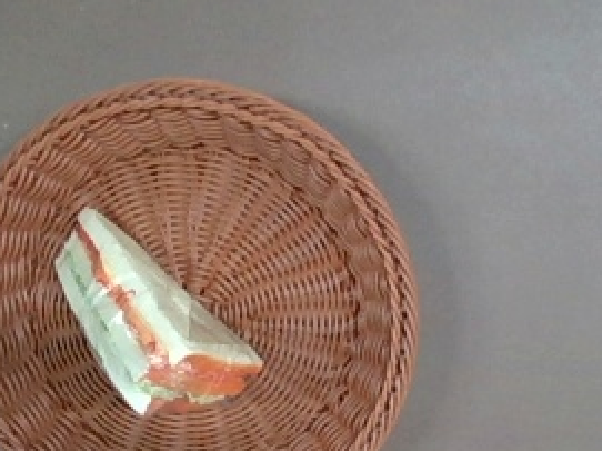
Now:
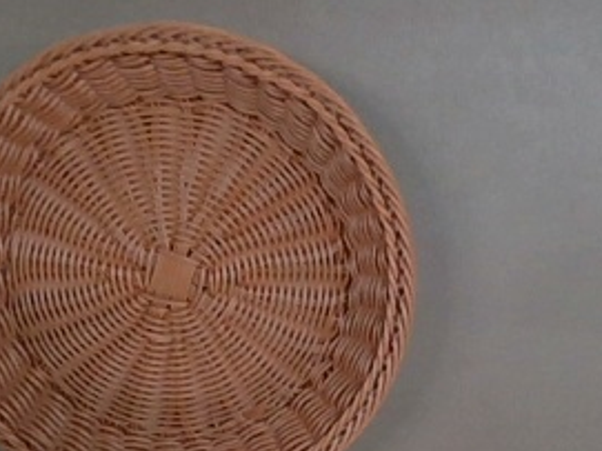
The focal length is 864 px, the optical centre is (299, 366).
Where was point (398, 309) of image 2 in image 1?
[403, 332]
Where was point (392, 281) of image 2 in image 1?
[394, 305]
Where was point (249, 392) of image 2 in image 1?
[270, 419]
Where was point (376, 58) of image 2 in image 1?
[367, 93]
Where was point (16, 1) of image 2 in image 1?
[26, 69]
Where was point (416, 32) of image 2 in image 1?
[403, 64]
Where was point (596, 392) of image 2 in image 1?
out of view
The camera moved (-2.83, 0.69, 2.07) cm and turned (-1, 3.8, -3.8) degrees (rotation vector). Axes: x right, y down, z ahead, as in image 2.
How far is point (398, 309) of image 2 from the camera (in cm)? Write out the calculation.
In image 1: (403, 332)
Lens distortion: small
Corrected for the turn = (403, 332) rotated by (1, -3.8, 3.8) degrees = (348, 322)
Parallax in x = 348 - 398 = -50 px
Pixels from centre = 348 - 299 = 49 px
Depth = (focal length · move right - pixels from centre · move ahead) / parallax = (864 · (-2.83) - 49 · 2.07) / (-50) = (-2445.12 - 101.43) / (-50) = -2546.55 / (-50) = 50.9 cm
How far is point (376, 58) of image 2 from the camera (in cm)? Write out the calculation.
In image 1: (367, 93)
Lens distortion: small
Corrected for the turn = (367, 93) rotated by (1, -3.8, 3.8) degrees = (328, 81)
Parallax in x = 328 - 376 = -48 px
Pixels from centre = 328 - 299 = 29 px
Depth = (focal length · move right - pixels from centre · move ahead) / parallax = (864 · (-2.83) - 29 · 2.07) / (-48) = (-2445.12 - 60.03) / (-48) = -2505.15 / (-48) = 52.2 cm
